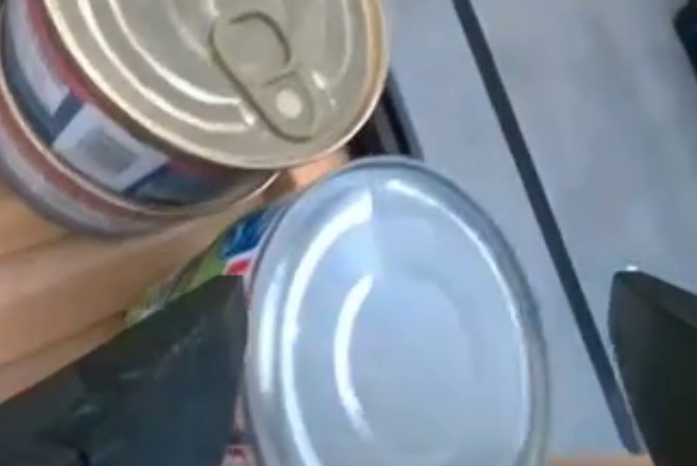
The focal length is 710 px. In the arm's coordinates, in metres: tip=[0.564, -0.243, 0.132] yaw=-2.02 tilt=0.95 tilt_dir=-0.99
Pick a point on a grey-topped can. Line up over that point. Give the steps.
Grey-topped can: at (388, 373)
Spot straight below the gripper: (328, 346)
Gap right in the image ~ 0.015 m
Gap up in the image ~ -0.003 m
Image right, in the arm's axes = (cos(yaw), sin(yaw)) = (cos(-2.02), sin(-2.02)) = (-0.434, -0.901)
Image up, in the arm's axes = (-sin(yaw), cos(yaw)) = (0.901, -0.434)
Move = gap right * image right + gap up * image up = 0.015 * (-0.434, -0.901) + (-0.003) * (0.901, -0.434) = (-0.009, -0.012) m
Target = tip + move = (0.564, -0.243) + (-0.009, -0.012) = (0.555, -0.255) m
Distance to move = sqrt((-0.009)**2 + (-0.012)**2) = 0.015 m
Lined up already (within 0.02 m)? 0.015 < 0.02, so yes
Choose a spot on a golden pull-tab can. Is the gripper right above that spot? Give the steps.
Golden pull-tab can: at (206, 5)
Spot straight below the gripper: (328, 346)
Gap right in the image ~ -0.026 m
Gap up in the image ~ 0.072 m
Image right, in the arm's axes = (cos(yaw), sin(yaw)) = (cos(-2.02), sin(-2.02)) = (-0.434, -0.901)
Image up, in the arm's axes = (-sin(yaw), cos(yaw)) = (0.901, -0.434)
Move = gap right * image right + gap up * image up = -0.026 * (-0.434, -0.901) + 0.072 * (0.901, -0.434) = (0.076, -0.008) m
Target = tip + move = (0.564, -0.243) + (0.076, -0.008) = (0.640, -0.251) m
Distance to move = sqrt(0.076**2 + (-0.008)**2) = 0.076 m
Lined up (within 0.02 m)? 0.076 >= 0.02, so no
